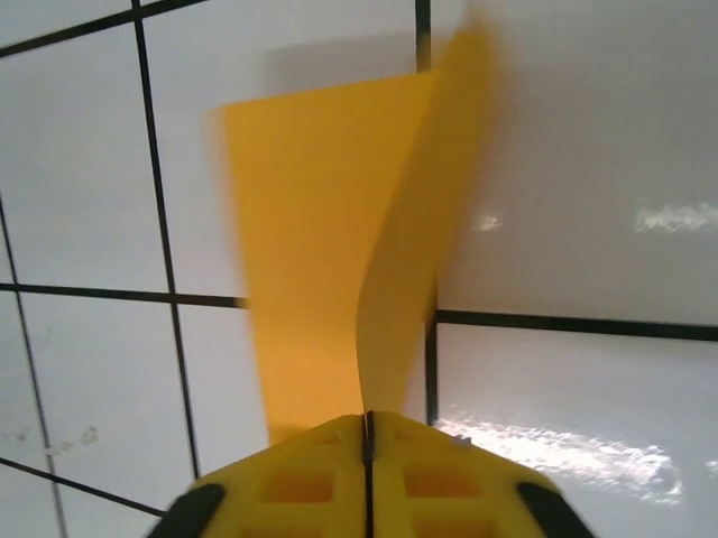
[request] is the paper plane near (327, 235) on the gripper's right side
(yes/no)
[reply] No
[request] Please tell me if, in the camera image, the end effector must shift up or down to be aimed at the paper plane near (327, 235).
[reply] Up
